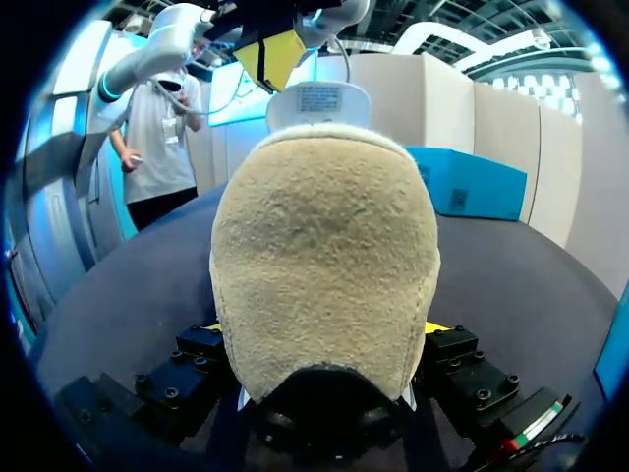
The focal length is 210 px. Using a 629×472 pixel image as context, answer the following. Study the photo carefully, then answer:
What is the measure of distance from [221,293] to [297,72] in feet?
6.33

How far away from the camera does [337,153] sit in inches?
2.01

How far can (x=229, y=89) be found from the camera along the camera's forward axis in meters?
1.38

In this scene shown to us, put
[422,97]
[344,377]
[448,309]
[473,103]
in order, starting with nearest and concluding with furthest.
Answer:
[344,377] < [448,309] < [422,97] < [473,103]

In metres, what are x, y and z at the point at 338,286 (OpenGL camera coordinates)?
(0.003, -0.012, -0.054)

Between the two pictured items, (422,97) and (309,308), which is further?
(422,97)

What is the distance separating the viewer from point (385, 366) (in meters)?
0.06

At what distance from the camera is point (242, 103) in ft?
4.78

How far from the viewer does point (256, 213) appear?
0.178 ft

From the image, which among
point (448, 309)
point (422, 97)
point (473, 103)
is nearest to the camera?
point (448, 309)

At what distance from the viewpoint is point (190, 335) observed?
0.07m

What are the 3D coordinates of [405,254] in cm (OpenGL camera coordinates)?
(2.2, -0.3, -5.6)

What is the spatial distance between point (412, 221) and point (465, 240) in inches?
11.74

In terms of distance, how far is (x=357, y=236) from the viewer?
0.174 ft

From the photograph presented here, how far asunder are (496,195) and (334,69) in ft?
5.92

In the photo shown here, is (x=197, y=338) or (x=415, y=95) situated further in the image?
(x=415, y=95)

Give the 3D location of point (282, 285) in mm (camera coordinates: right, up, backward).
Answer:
(-12, -12, -54)

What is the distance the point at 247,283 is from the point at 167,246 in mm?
295

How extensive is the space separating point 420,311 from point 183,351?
0.09 meters

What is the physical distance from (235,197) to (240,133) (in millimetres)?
2020

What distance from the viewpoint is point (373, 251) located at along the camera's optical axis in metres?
0.05

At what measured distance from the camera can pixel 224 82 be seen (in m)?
1.32

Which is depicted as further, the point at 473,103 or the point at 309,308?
the point at 473,103
